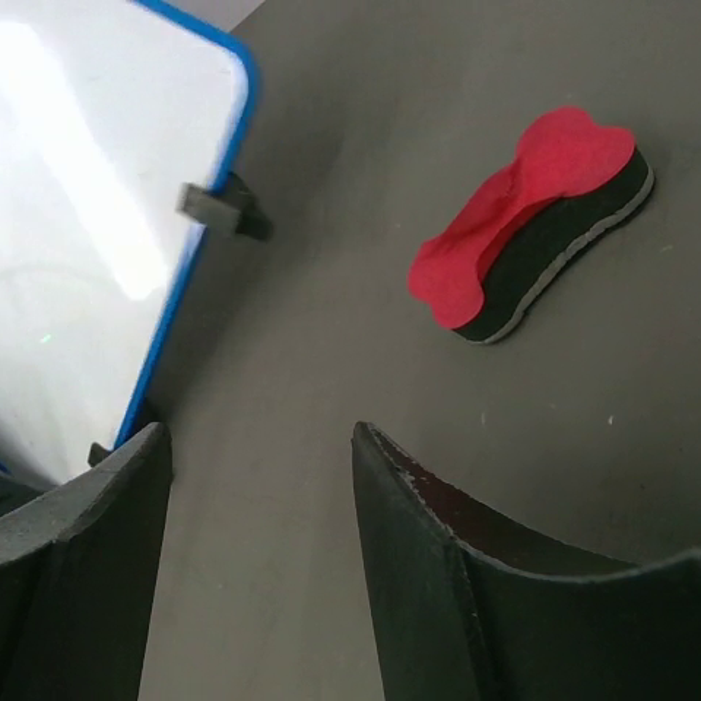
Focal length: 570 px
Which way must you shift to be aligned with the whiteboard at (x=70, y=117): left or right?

Left, as far as I can tell.

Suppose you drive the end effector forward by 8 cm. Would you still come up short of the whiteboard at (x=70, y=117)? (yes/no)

yes

